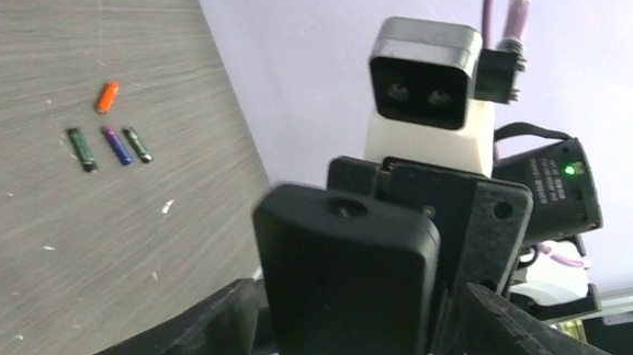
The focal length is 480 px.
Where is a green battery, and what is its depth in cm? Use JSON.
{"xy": [76, 136], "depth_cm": 44.4}
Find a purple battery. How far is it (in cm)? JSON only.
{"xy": [108, 130], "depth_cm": 48.5}
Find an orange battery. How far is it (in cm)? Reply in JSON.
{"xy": [111, 88], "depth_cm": 49.5}
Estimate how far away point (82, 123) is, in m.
0.461
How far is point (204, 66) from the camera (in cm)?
70.6
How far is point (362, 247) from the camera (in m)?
0.103
